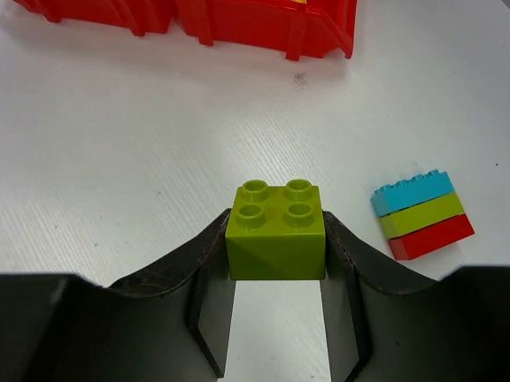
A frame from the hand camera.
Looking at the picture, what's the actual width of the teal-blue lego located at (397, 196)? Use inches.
Around 0.9 inches across.
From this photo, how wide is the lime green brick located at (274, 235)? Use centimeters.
Around 3.3 centimeters across.
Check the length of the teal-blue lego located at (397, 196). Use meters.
Somewhere around 0.069 meters.
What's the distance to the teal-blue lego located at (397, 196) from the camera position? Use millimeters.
Close to 296 millimeters.
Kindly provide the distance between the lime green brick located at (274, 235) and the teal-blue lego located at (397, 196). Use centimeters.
That's roughly 21.0 centimeters.
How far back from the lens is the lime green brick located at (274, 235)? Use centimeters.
The depth is 11.3 centimeters.
